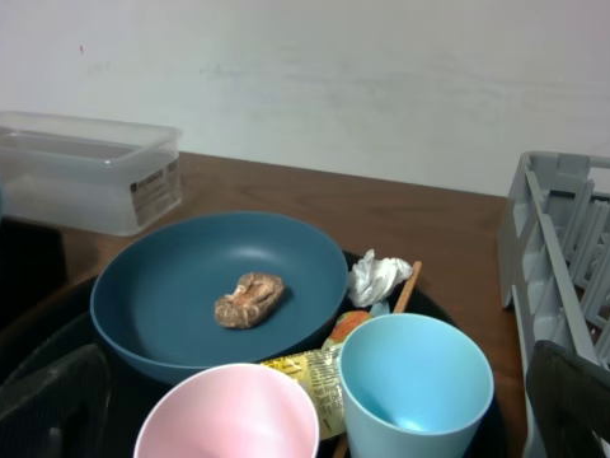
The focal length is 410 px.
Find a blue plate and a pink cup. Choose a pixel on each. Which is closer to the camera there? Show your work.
Blue plate: pixel (162, 284), depth ≈ 37.9 cm
Pink cup: pixel (238, 412), depth ≈ 21.2 cm
Depths: 21.2 < 37.9
Closer to the camera: pink cup
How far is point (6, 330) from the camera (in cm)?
35.1
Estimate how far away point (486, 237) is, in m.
0.49
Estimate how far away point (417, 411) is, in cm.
25.6
